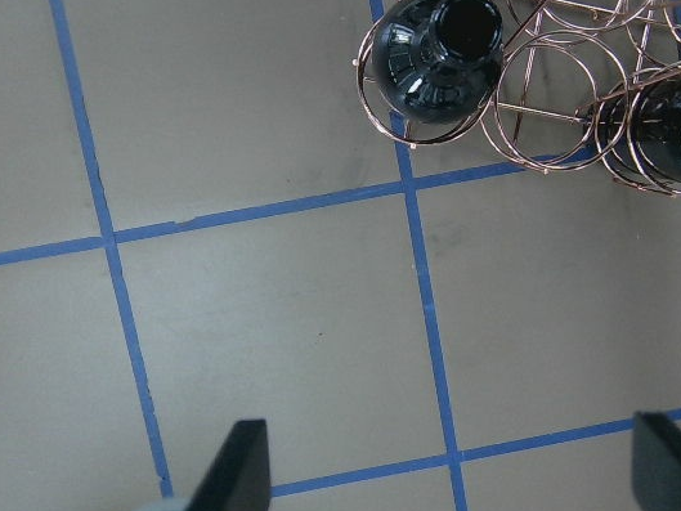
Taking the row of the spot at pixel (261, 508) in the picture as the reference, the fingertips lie above it.
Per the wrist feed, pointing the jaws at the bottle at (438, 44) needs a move up.
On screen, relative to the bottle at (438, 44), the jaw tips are lower.
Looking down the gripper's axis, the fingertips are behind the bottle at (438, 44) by 8 centimeters.
